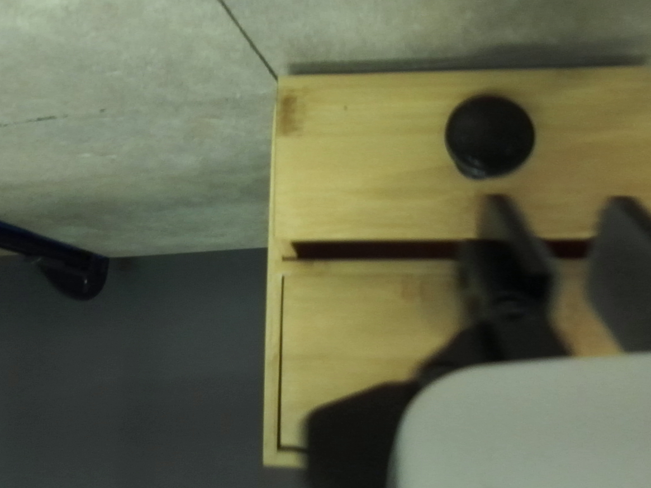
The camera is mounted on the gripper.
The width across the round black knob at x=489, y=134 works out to 3 cm.
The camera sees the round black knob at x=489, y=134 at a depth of 22 cm.
